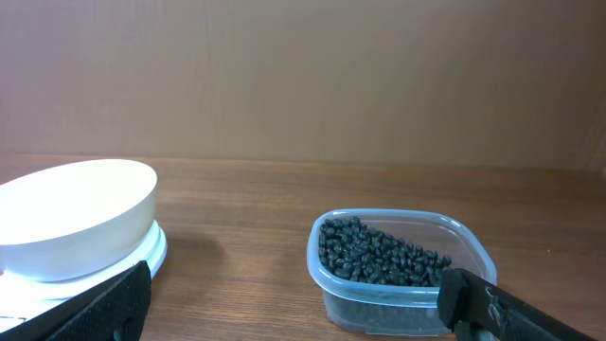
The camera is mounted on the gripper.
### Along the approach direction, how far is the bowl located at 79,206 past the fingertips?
25.1 cm ahead.

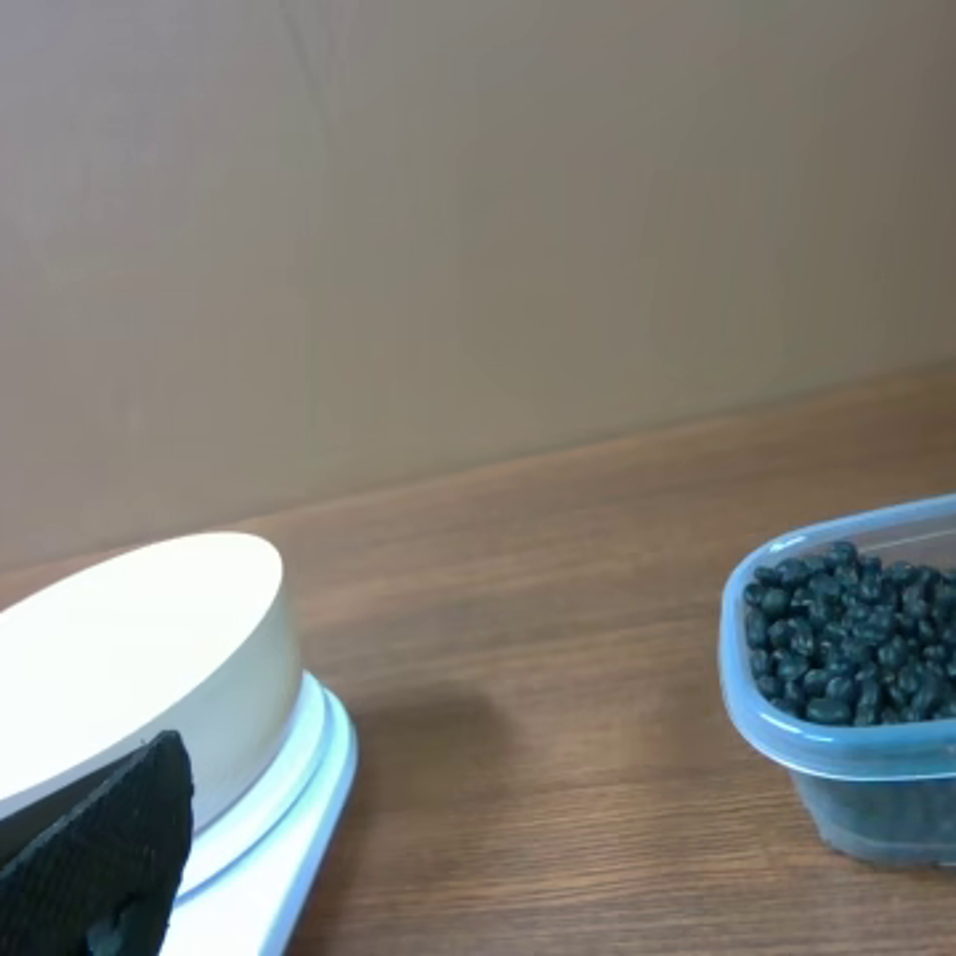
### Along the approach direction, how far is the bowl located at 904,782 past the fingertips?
10.5 cm ahead.

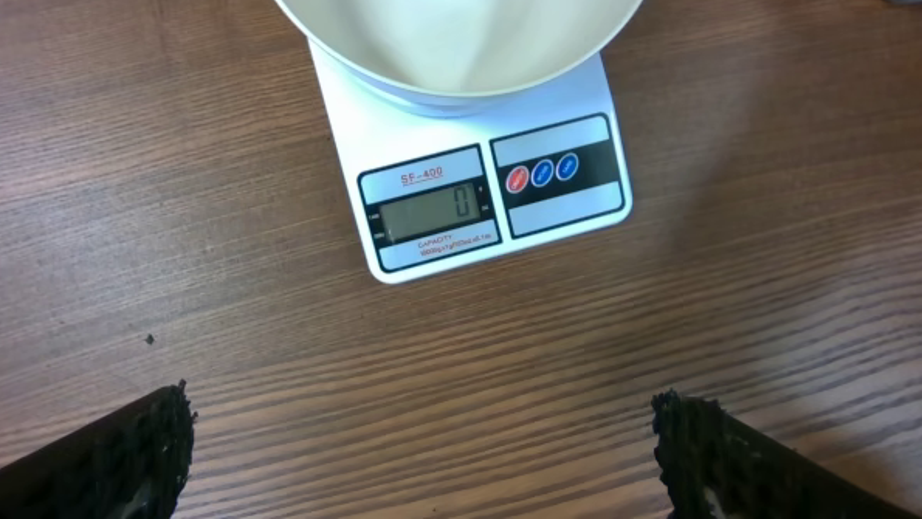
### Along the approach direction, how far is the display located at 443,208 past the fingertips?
18.0 cm ahead.

